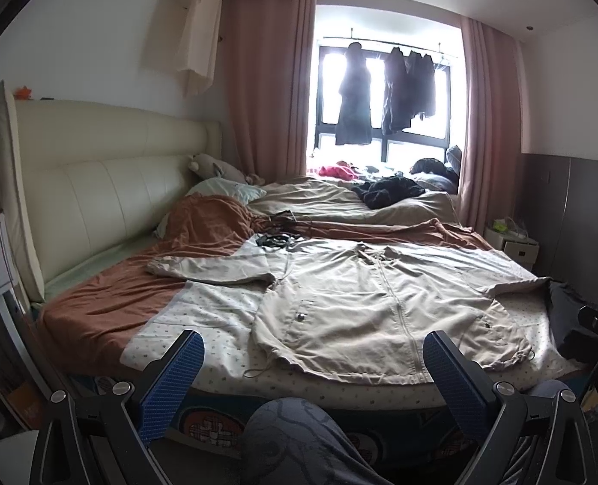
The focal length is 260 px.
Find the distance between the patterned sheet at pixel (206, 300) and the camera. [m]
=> roughly 0.615 metres
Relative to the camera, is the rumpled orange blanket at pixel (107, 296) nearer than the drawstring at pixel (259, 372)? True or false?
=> false
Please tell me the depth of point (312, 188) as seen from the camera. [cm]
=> roughly 178.8 centimetres
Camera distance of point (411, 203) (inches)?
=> roughly 56.0 inches
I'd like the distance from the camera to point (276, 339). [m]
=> roughly 0.472 metres
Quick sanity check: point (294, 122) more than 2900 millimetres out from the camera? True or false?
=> false
